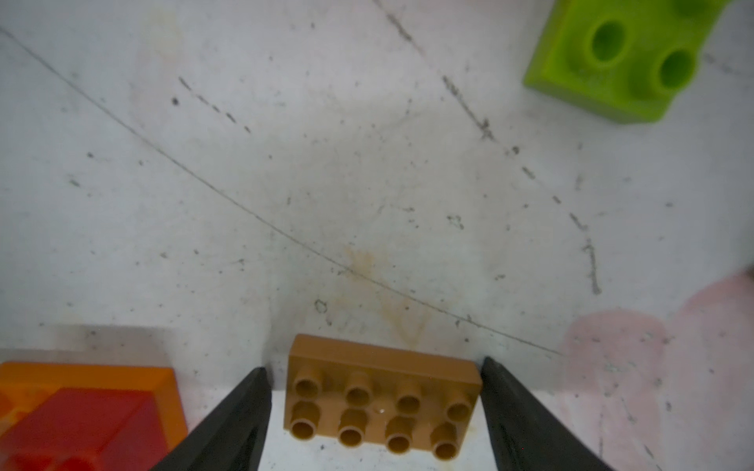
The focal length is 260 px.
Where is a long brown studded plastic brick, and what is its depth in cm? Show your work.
Pixel: (396, 398)
Edges: (374, 443), (388, 348)
Size in pixels = √((388 − 374)² + (443 − 348)²) = 96 px
Physical size ≈ 3.5 cm
Depth = focal length × physical size / size in pixels = 260 × 3.5 / 96 = 9.5 cm
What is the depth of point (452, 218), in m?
0.08
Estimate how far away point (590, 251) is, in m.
0.08
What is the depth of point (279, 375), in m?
0.10
